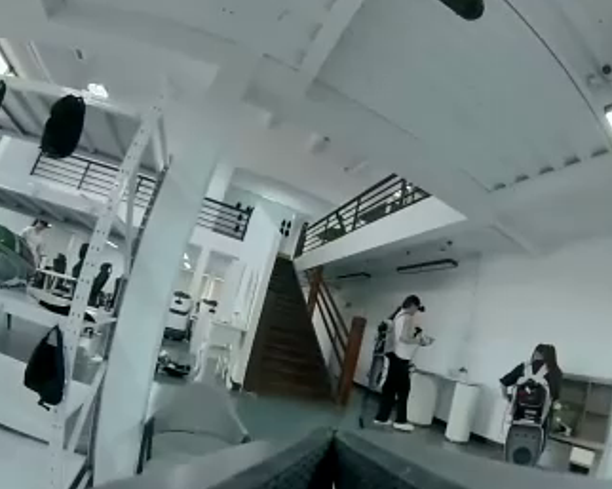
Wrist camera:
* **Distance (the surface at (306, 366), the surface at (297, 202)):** 12.3ft.
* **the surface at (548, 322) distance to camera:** 8.1ft.
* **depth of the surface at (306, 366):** 12.8ft.
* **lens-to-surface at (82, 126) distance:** 3.2ft.
